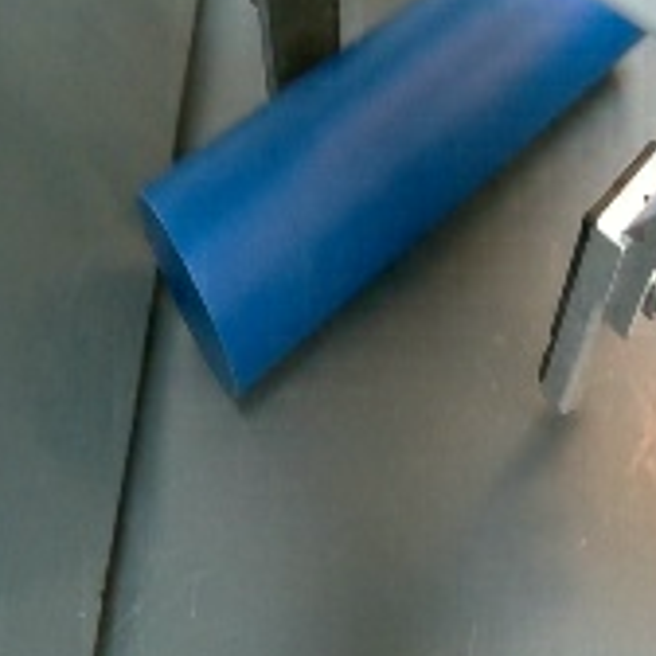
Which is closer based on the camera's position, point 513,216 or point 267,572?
point 267,572

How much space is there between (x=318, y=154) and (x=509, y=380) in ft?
0.195

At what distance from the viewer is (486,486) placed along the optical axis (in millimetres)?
130

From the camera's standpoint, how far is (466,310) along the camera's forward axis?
153mm

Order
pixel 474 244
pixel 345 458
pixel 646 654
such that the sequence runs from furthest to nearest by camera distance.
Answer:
1. pixel 474 244
2. pixel 345 458
3. pixel 646 654

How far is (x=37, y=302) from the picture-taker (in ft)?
0.441

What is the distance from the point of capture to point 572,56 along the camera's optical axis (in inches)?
6.10

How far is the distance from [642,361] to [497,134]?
0.177ft

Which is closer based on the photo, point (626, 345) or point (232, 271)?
point (232, 271)

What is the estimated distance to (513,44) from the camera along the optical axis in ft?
0.481

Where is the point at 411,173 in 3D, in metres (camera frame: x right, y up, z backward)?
(0.019, 0.026, -0.137)

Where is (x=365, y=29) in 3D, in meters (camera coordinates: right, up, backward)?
(0.013, 0.079, -0.217)

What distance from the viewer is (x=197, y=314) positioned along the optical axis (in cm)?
13.2

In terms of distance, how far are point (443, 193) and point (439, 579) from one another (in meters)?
0.066

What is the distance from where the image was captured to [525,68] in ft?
0.485

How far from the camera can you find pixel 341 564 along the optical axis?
0.414ft

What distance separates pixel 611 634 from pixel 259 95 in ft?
0.513

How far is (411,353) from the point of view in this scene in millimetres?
149

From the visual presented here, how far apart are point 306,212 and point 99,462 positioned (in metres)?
0.058

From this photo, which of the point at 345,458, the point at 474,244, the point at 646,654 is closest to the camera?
the point at 646,654

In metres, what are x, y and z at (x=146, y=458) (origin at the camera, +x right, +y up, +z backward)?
(-0.041, -0.022, -0.143)

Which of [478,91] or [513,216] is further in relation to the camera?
[513,216]

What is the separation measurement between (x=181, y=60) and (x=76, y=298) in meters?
0.085
